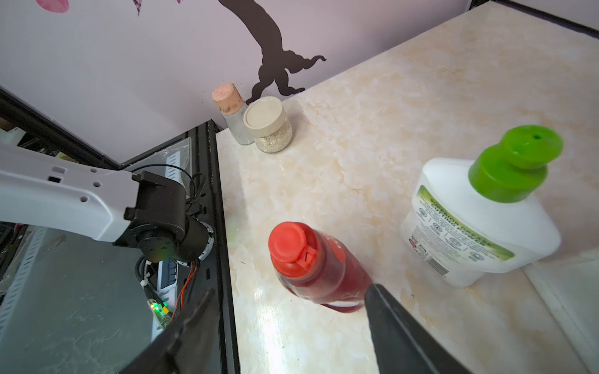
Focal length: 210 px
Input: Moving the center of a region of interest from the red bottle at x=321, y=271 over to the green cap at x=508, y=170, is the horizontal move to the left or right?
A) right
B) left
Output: A
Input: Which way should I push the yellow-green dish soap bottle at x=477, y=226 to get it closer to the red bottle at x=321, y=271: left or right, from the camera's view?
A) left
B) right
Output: A
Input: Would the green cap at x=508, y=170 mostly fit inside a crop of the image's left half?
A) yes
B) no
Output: B
